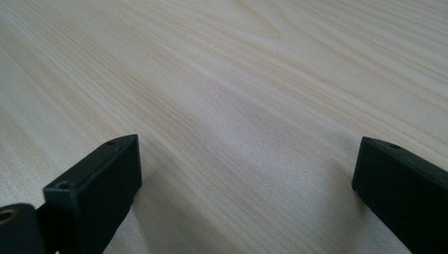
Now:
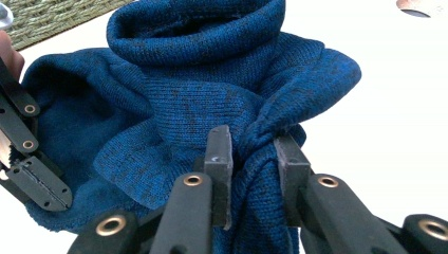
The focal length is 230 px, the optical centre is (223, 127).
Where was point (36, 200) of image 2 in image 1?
moved
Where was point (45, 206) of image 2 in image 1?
moved
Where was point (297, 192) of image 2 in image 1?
on the gripper
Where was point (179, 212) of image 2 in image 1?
moved
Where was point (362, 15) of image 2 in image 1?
out of view
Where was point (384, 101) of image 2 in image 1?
out of view
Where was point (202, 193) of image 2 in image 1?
moved
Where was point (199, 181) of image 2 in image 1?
moved
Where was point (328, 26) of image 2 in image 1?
out of view
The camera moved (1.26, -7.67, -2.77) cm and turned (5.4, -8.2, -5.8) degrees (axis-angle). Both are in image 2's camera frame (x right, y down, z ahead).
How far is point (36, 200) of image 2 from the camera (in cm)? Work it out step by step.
In image 1: it moved, so can't triangulate
Depth by eye ~ 14.2 cm
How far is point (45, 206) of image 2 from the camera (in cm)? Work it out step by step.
In image 1: it moved, so can't triangulate
Depth by eye ~ 14.3 cm
